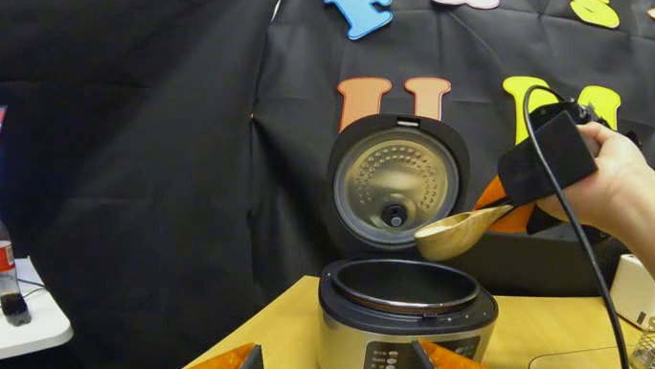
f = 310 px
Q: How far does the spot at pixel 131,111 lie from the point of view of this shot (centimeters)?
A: 66.2 cm.
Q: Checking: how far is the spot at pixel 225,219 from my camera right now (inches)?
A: 33.2 in.
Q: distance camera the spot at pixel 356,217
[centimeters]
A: 44.8 cm.
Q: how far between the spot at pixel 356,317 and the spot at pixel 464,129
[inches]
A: 24.1 in.
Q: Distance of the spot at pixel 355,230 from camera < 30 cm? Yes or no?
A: No.
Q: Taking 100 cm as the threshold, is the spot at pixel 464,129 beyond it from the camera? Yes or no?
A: No.
